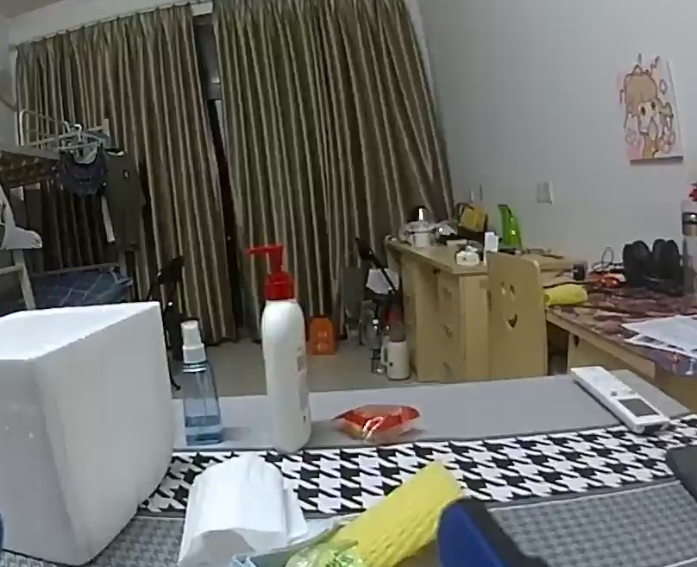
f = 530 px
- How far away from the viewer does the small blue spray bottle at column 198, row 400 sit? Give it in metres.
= 0.515
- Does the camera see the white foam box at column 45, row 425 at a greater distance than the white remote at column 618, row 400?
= no
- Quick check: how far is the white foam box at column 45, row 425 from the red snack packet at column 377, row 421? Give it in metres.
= 0.324
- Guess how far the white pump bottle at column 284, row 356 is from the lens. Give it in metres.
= 0.482
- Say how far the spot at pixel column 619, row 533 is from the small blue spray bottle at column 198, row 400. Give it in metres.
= 0.414
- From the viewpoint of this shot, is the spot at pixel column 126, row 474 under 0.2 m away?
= no
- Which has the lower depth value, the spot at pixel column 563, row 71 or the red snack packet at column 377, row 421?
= red snack packet at column 377, row 421
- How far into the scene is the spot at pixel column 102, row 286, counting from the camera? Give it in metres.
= 3.379
